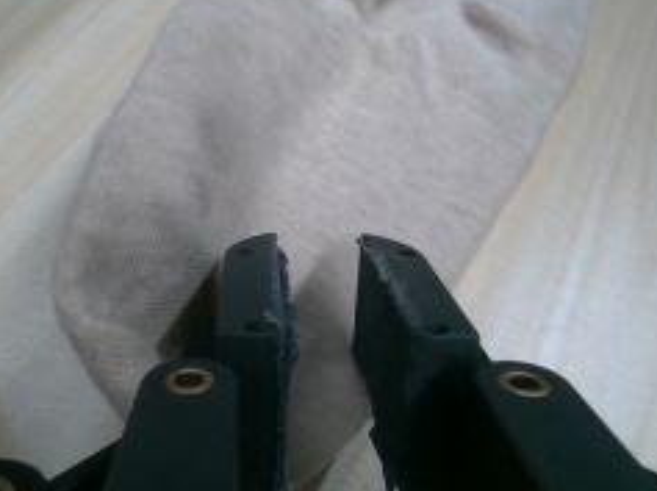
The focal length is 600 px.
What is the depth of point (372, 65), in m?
0.14
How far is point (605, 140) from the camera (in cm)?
14.4
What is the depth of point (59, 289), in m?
0.10
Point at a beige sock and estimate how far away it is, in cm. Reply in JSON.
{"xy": [334, 112], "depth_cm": 12.7}
